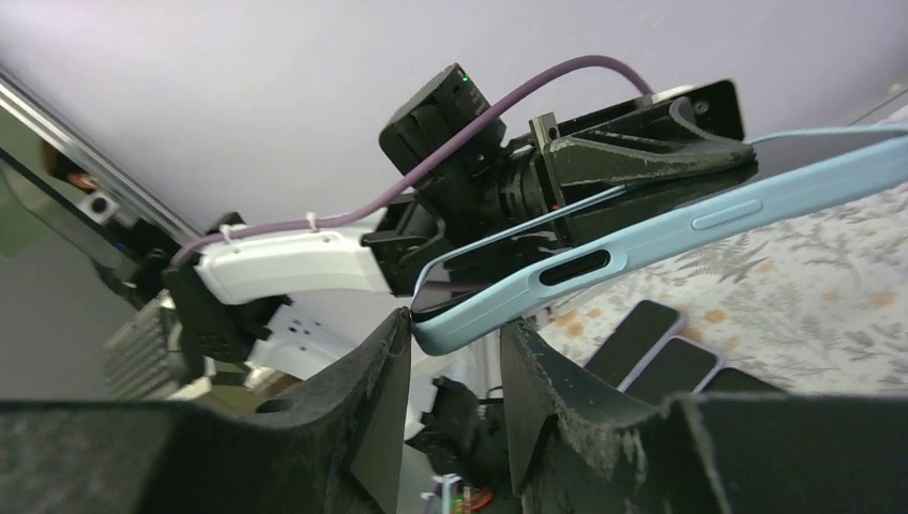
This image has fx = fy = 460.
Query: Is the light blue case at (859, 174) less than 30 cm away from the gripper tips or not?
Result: Yes.
